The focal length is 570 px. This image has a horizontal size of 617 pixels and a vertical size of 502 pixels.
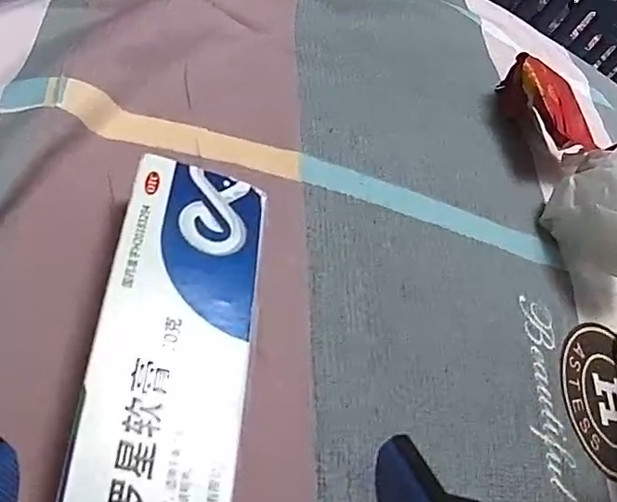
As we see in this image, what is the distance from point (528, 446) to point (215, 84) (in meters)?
0.19

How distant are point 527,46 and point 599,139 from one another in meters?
0.09

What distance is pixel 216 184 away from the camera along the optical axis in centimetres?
17.2

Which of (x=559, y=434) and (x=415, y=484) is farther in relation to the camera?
(x=559, y=434)

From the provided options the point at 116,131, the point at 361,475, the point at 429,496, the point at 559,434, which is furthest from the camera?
the point at 559,434

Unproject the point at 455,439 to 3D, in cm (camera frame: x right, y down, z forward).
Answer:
(5.4, 6.5, 19.1)

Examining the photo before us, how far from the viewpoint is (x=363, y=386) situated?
184 mm

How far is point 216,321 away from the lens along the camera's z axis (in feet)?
0.48

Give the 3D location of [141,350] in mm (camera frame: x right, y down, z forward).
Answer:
(-40, 24, 133)

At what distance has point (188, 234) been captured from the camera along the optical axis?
0.517 ft

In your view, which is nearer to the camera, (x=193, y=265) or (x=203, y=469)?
(x=203, y=469)

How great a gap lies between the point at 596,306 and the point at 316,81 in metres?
0.18

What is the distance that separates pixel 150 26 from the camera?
0.734 ft

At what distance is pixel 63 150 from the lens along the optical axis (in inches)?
6.92

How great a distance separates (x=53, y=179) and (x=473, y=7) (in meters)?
0.36

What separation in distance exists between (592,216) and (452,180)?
73 mm

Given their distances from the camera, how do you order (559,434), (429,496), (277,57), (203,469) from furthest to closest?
1. (277,57)
2. (559,434)
3. (203,469)
4. (429,496)

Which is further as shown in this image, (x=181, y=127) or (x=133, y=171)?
(x=181, y=127)

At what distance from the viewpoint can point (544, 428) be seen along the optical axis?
21.5 centimetres

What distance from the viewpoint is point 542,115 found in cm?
29.1

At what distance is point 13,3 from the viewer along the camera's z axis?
0.20 m

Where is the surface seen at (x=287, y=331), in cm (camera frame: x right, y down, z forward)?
(-0.7, 2.5, 18.1)

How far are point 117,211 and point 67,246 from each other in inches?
0.85
